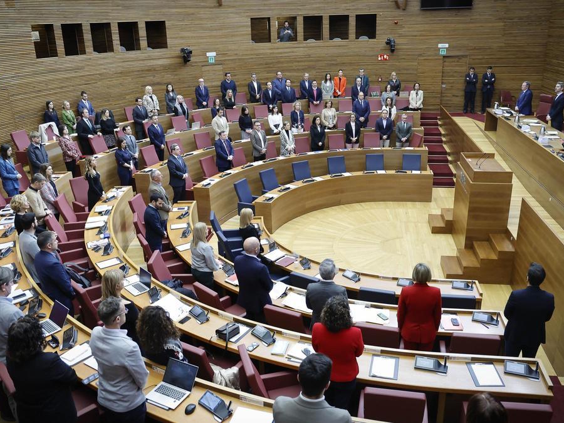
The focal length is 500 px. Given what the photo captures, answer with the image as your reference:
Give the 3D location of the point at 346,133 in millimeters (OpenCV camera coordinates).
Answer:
(1570, -1919, 12266)

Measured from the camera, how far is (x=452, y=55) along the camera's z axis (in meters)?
16.0

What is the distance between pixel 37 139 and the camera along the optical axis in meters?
8.96

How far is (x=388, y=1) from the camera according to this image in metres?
15.7

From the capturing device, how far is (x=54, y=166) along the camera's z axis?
1042cm

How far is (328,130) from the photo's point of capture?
12.4 meters

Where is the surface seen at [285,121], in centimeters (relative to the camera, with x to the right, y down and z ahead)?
(9, -237, 1322)

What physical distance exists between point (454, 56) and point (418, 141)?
5.67m

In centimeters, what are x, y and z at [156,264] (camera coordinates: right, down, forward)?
(-147, 62, 582)

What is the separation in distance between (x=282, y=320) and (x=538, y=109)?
423 inches

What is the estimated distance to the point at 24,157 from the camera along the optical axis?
10325 mm

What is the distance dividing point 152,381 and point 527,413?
8.75 ft

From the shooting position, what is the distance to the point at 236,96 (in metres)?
14.9

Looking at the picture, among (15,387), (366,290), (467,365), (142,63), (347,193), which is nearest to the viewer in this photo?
(15,387)

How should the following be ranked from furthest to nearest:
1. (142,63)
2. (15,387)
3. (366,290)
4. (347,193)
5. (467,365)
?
1. (142,63)
2. (347,193)
3. (366,290)
4. (467,365)
5. (15,387)

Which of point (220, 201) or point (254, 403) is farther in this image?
point (220, 201)

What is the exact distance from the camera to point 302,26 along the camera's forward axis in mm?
15902

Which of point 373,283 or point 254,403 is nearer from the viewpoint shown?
point 254,403

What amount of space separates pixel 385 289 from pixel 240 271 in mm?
1892

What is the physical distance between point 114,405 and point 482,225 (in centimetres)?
663

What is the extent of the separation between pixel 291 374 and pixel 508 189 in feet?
17.3

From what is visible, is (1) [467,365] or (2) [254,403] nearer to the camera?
(2) [254,403]

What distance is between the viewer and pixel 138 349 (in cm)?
318
